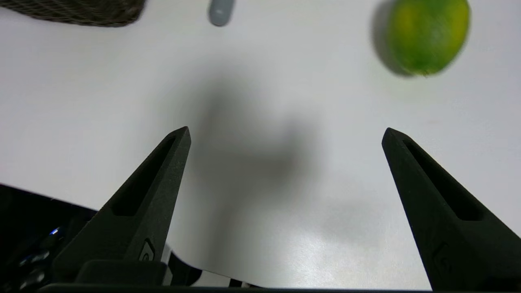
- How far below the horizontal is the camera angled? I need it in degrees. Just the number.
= 79
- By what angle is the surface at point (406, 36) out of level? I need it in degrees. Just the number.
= 67
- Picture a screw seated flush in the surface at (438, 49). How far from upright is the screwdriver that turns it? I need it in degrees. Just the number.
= 38
